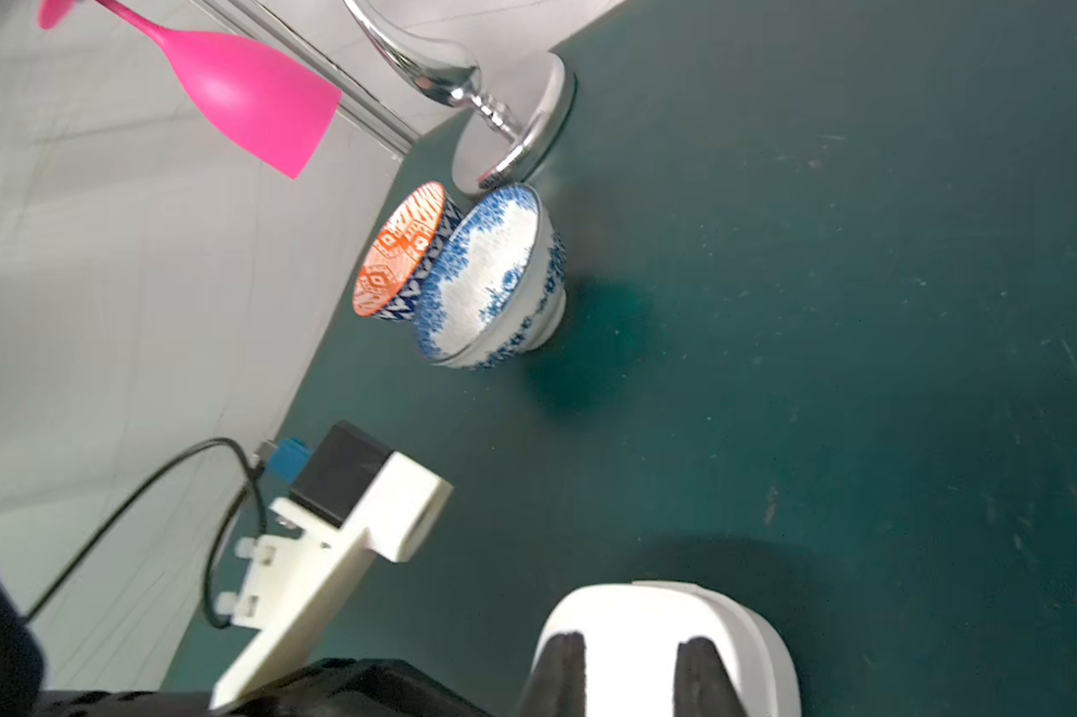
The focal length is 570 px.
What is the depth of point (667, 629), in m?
0.174
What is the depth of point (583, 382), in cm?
32.6
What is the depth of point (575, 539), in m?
0.277
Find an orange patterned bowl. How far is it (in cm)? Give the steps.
Location: (404, 250)
Opposite edges: (374, 316), (440, 183)
Apparent size = sqrt((440 - 374)^2 + (316 - 183)^2) = 148 px
Actual size: about 11.3 cm
Depth = focal length * actual size / apparent size = 570 * 11.3 / 148 = 43.5 cm
